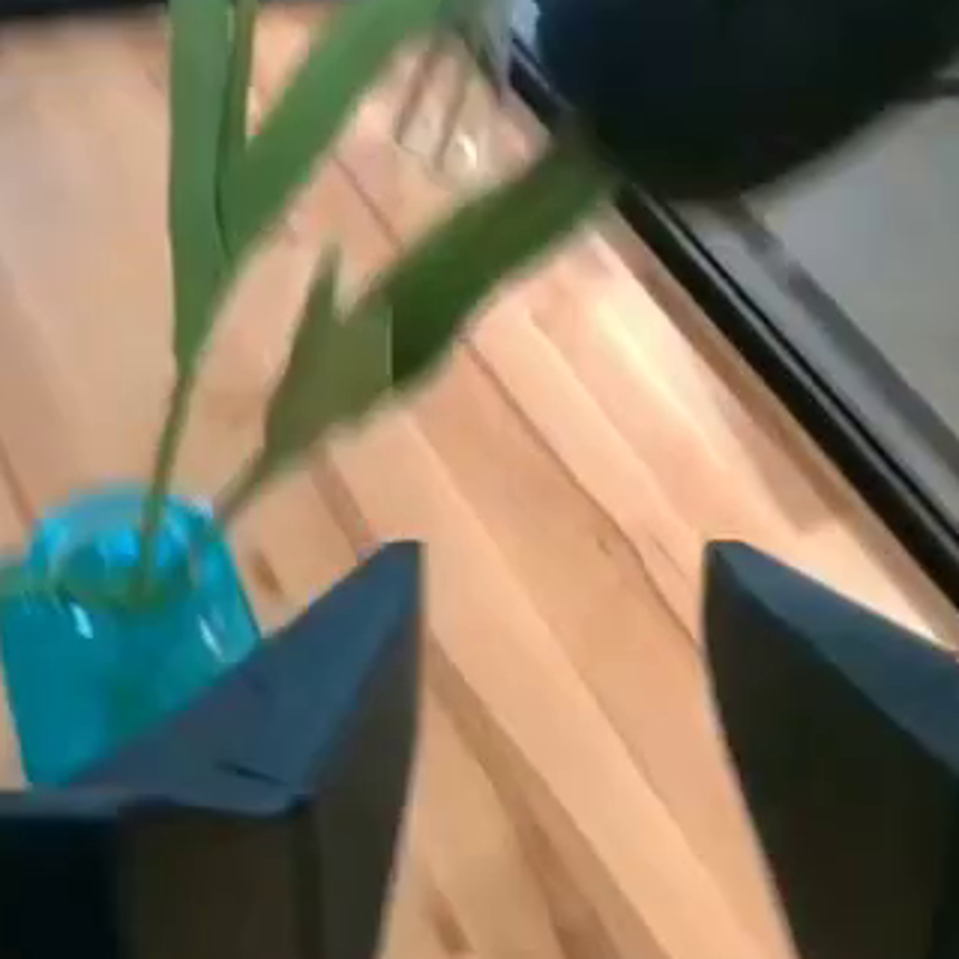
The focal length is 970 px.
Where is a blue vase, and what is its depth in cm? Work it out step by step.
Pixel: (112, 645)
Endpoints: (4, 681), (226, 544)
Size in the image = √((226 − 4)² + (681 − 544)²) = 261 px
Actual size ≈ 7.3 cm
Distance from the camera = focal length × actual size ÷ size in the image = 970 × 7.3 ÷ 261 = 27.1 cm
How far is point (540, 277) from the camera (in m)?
0.52
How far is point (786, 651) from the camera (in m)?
0.08
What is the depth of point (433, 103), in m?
0.57
